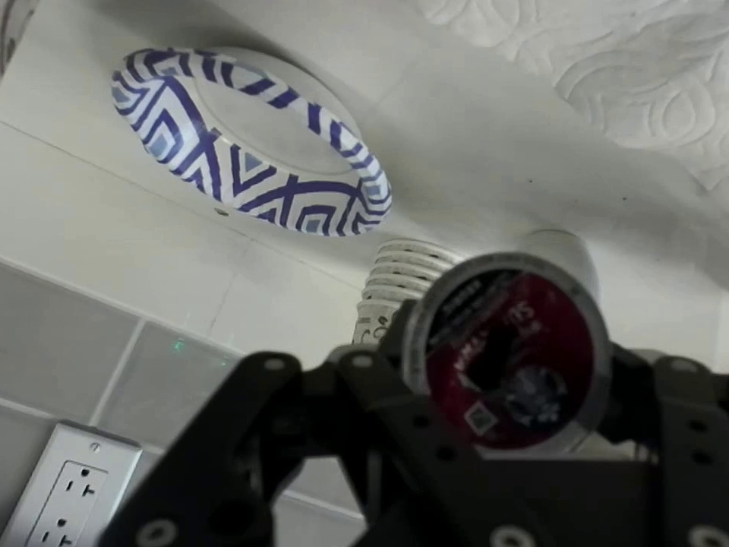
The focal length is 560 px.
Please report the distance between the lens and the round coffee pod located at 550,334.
5.5 inches
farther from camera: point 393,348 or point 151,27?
point 151,27
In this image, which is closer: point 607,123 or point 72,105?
point 607,123
